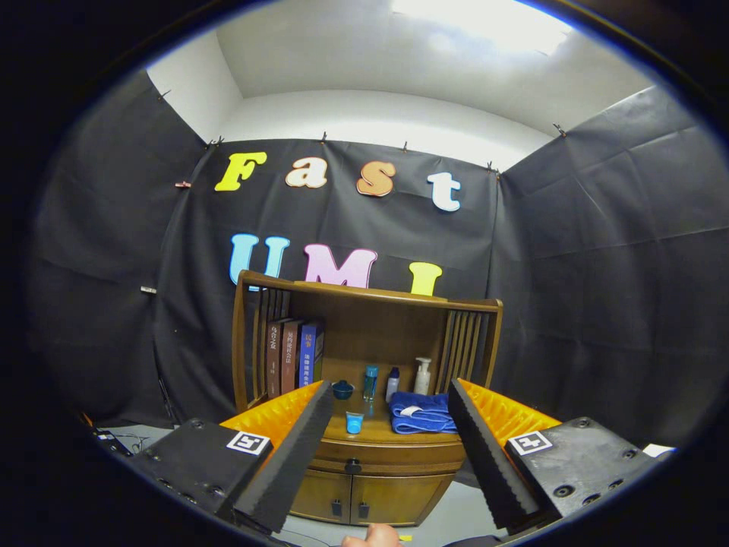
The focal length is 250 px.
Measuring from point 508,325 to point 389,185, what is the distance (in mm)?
992

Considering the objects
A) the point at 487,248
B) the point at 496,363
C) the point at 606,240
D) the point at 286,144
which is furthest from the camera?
the point at 286,144

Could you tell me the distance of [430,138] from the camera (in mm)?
1360

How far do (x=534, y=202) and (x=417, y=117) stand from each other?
4.194ft

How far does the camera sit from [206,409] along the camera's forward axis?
1.037 metres

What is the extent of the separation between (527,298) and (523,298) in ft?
0.092

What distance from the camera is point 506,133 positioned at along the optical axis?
1.620m

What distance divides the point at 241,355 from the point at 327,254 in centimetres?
74.2

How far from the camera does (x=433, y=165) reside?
1.273m

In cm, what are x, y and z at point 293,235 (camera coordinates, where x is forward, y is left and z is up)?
(117.0, 34.9, 21.4)

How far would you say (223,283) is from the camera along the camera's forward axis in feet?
3.703

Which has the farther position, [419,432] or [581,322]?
[581,322]

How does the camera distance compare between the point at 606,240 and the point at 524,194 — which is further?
the point at 524,194

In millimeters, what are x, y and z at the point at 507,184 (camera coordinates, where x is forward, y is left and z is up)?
(1194, -815, 616)

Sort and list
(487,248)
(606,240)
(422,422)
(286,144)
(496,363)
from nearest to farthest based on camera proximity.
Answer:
(422,422), (606,240), (496,363), (487,248), (286,144)

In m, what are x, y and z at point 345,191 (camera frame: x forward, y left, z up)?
(1.214, 0.108, 0.479)

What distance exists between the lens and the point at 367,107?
61.98 inches

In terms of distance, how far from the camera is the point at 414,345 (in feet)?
2.589

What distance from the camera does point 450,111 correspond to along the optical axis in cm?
163.6

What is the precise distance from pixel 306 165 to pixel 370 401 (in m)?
1.328

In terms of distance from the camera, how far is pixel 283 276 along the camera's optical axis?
3.717 ft

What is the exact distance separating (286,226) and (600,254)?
1.346 metres

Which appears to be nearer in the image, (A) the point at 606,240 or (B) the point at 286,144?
(A) the point at 606,240
